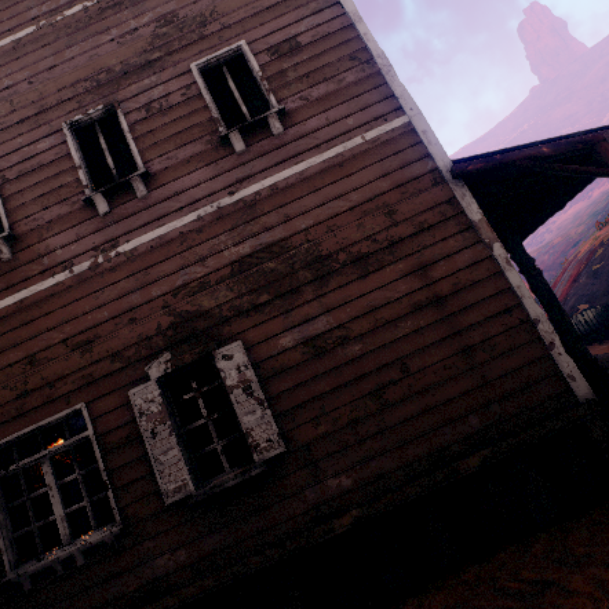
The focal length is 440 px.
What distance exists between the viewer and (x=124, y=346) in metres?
5.40

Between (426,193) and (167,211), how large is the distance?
132 inches

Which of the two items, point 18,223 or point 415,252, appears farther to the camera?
point 18,223

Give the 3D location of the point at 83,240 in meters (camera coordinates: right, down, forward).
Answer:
(-2.95, -0.85, 5.77)

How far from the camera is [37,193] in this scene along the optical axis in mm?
5957

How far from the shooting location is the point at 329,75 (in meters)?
6.00

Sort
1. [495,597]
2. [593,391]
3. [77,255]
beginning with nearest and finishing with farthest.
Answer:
1. [495,597]
2. [593,391]
3. [77,255]

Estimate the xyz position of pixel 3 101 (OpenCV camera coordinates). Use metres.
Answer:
(-4.45, -3.00, 6.35)

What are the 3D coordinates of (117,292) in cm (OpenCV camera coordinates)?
(-239, -15, 557)

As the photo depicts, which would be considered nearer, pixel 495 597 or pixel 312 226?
pixel 495 597

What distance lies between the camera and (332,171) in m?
5.71

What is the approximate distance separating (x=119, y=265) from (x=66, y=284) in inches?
28.5

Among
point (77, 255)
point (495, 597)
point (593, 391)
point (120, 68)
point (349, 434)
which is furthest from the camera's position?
point (120, 68)

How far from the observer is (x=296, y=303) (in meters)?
5.36

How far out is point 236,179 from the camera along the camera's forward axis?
5.78 m

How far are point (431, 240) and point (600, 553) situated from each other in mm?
3435

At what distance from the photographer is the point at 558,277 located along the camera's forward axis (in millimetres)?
25796

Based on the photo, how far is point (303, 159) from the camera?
578 cm

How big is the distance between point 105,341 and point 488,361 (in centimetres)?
459

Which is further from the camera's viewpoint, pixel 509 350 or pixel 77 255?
pixel 77 255

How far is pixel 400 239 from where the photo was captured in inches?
214

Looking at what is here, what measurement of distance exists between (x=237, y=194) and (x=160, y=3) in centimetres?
341

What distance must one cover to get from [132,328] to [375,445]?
3234 mm
